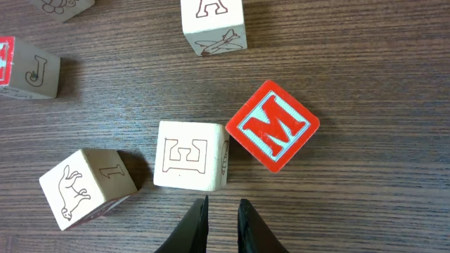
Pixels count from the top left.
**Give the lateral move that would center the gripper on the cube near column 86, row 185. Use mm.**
left: 66 mm

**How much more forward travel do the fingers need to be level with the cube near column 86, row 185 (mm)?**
16 mm

